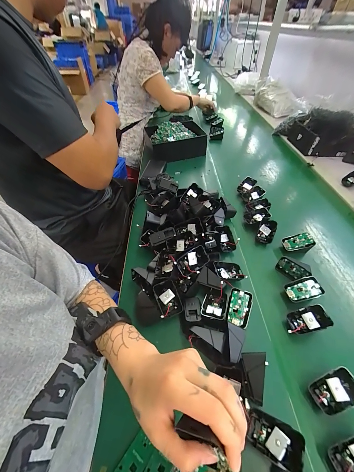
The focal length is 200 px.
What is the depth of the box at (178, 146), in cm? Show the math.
Endpoints: (144, 143), (207, 137)
True size ≈ 27.9 cm
Apparent size = √((207 − 144)² + (143 − 137)²) = 63 px
Distance = focal length × true size ÷ apparent size = 200 × 27.9 ÷ 63 = 88.6 cm
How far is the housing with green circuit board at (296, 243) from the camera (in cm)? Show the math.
Endpoints: (282, 248), (314, 239)
True size ≈ 8.3 cm
Apparent size = √((314 − 282)² + (248 − 239)²) = 33 px
Distance = focal length × true size ÷ apparent size = 200 × 8.3 ÷ 33 = 50.3 cm
